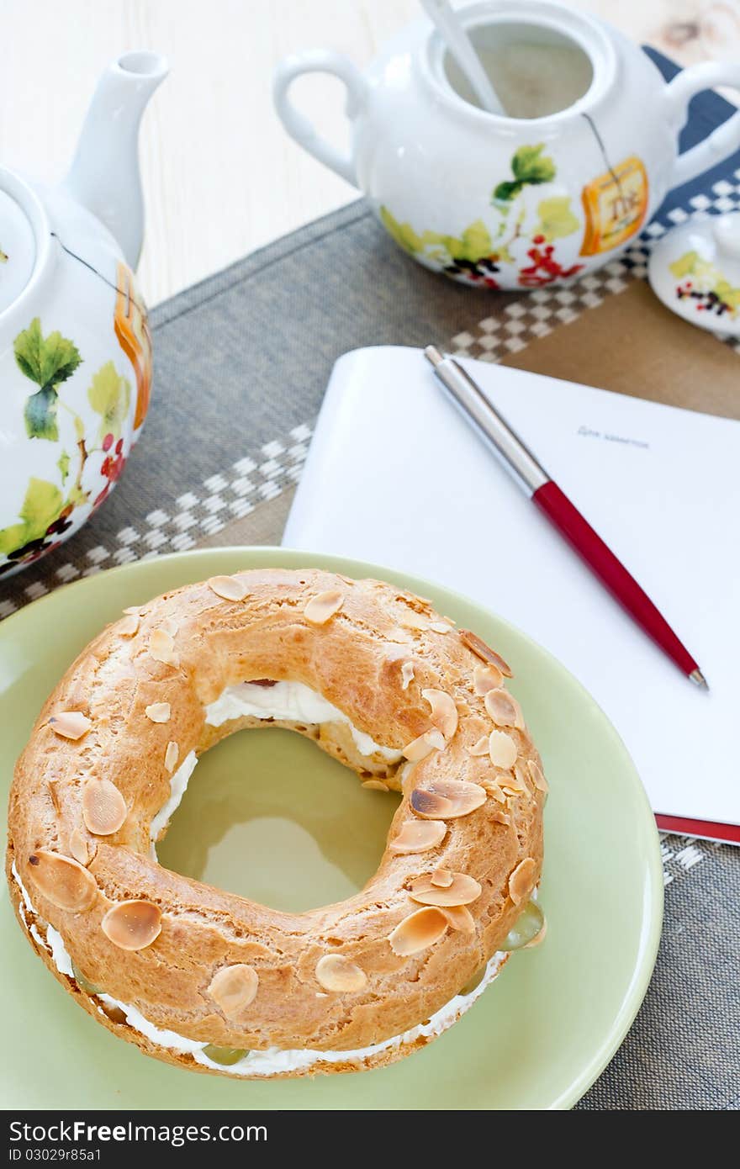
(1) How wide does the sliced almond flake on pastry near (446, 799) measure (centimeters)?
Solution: 0.9 centimeters
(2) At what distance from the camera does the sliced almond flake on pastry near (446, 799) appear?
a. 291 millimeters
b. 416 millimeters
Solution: b.
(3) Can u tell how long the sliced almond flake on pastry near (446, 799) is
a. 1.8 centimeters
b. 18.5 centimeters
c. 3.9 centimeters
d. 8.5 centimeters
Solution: a.
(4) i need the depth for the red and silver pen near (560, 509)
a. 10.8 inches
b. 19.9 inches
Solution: b.
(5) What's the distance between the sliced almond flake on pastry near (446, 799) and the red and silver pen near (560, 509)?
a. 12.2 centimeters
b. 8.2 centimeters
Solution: a.
